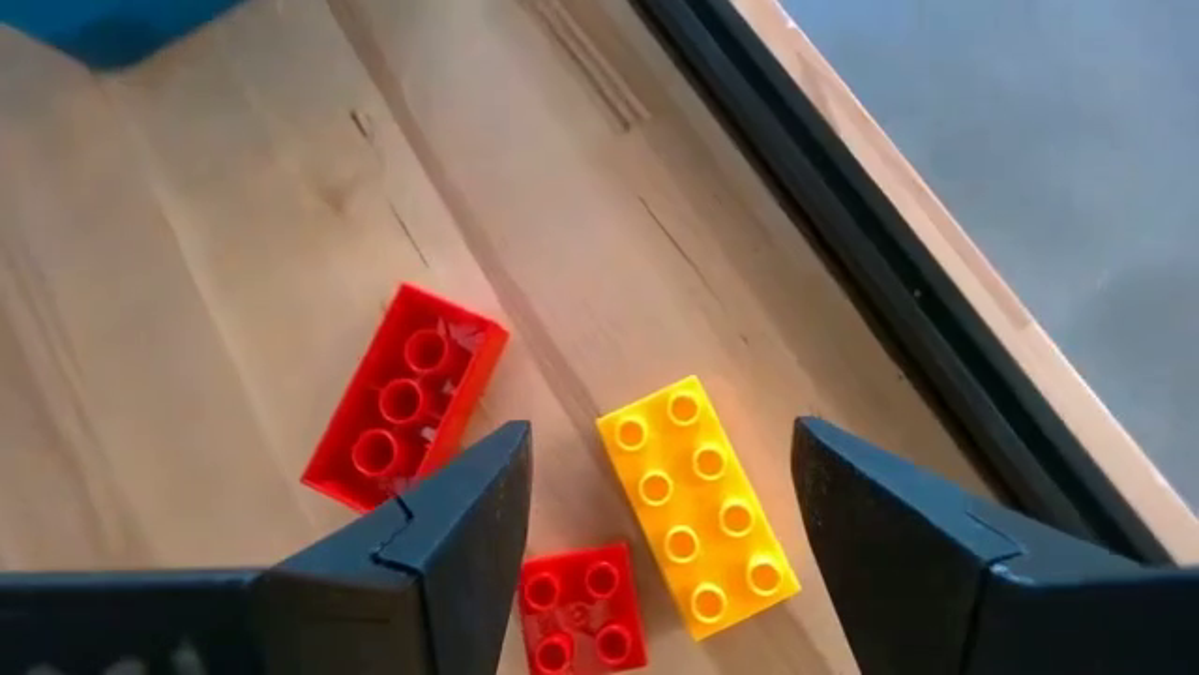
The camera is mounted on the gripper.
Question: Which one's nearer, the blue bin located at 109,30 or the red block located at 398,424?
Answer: red block

